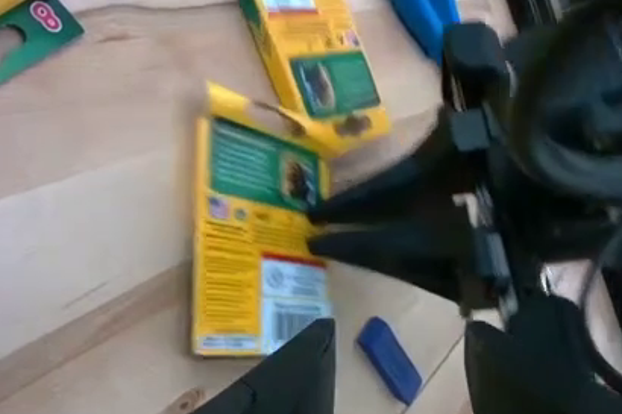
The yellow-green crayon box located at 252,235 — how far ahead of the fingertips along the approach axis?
Roughly 0.106 metres
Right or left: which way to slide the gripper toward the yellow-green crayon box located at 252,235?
Left
